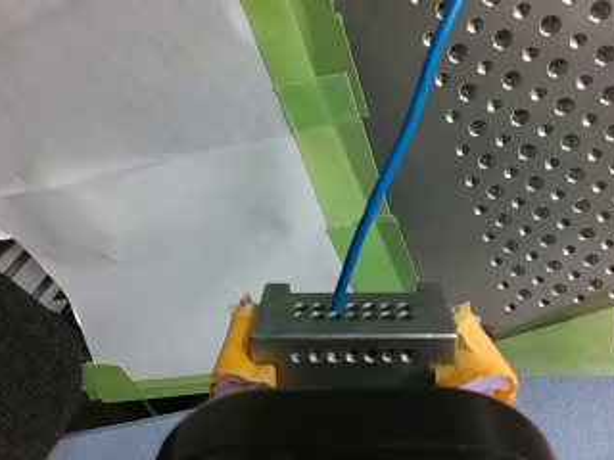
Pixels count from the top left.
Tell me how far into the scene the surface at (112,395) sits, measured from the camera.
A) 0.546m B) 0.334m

A

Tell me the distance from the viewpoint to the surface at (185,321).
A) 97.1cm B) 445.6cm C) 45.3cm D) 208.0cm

C

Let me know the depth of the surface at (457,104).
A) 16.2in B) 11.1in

B

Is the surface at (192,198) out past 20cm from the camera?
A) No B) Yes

B

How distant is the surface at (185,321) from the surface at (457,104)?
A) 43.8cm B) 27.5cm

B

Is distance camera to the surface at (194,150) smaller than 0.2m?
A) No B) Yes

A

